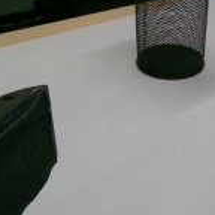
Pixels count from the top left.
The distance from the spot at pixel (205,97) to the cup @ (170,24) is 8.3 centimeters.
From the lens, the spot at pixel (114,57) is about 41.8 centimeters away.
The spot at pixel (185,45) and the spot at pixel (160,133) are 10.9 centimeters apart.
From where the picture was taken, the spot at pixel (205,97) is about 32.6 centimeters away.
